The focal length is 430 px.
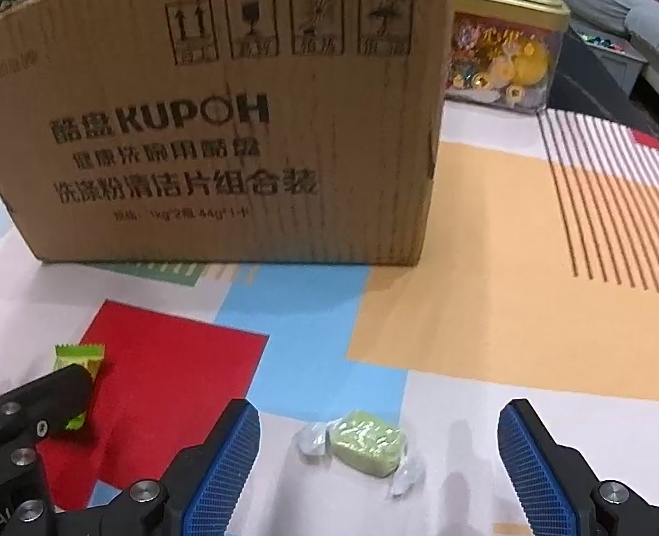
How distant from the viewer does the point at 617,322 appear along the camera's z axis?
177 millimetres

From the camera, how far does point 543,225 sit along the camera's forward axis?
0.23 m

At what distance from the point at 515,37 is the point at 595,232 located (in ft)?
0.58

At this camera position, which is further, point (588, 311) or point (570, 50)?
point (570, 50)

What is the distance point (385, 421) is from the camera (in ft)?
0.47

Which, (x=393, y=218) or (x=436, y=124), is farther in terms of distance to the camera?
(x=393, y=218)

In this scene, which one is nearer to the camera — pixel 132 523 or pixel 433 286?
pixel 132 523

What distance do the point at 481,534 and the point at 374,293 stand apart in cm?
11.6

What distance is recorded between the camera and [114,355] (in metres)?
0.18

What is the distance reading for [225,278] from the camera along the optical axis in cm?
21.1

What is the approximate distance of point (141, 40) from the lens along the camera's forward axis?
127 millimetres

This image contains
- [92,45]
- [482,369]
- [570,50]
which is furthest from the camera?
[570,50]

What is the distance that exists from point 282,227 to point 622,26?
1871mm

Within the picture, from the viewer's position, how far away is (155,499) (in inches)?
2.85

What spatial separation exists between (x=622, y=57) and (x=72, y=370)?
1728mm

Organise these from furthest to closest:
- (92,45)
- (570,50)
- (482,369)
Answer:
(570,50) → (482,369) → (92,45)

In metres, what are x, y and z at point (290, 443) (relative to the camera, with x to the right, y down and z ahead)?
(-0.016, 0.065, 0.151)

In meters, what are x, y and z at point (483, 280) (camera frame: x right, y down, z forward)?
(0.075, 0.006, 0.201)

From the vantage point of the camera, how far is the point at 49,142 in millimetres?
160

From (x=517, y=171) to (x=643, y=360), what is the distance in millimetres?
155

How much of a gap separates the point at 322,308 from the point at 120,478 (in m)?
0.12

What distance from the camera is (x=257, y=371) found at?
17.4 cm

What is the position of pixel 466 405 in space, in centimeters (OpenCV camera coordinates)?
(5.3, 5.4, 15.7)
